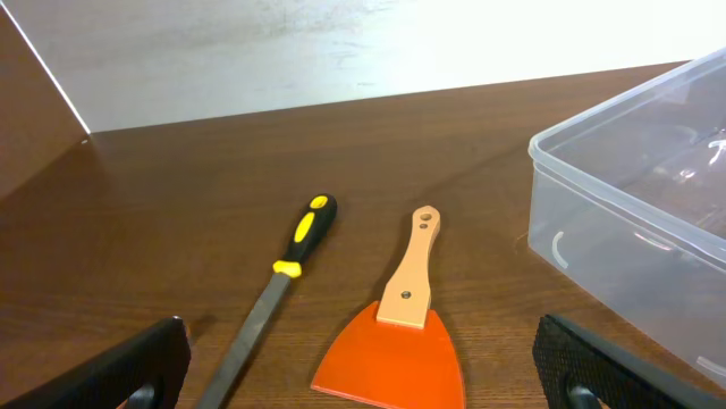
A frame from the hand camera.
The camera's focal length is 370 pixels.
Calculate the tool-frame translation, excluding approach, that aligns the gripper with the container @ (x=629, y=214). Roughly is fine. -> 15 cm right / 2 cm down.
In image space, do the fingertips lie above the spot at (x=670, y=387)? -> Yes.
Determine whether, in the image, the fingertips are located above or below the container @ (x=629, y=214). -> Below.
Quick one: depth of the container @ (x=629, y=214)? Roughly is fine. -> 20 cm.
